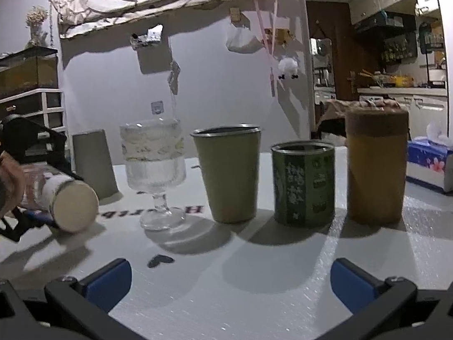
### Does dragging the tissue pack leftward take it away from the middle of the image?
no

### If the tissue pack should be pushed toward the grey cup at pixel (227, 152), do the fingers go on its left or right side in the camera image?
right

### To help someone find the grey cup at pixel (227, 152), should I tell them to look right of the tall brown cup at pixel (375, 133) in the image?
no

### To set a sponge in the same half of the image as the tall brown cup at pixel (375, 133), should the robot put it in the right or left half?
right

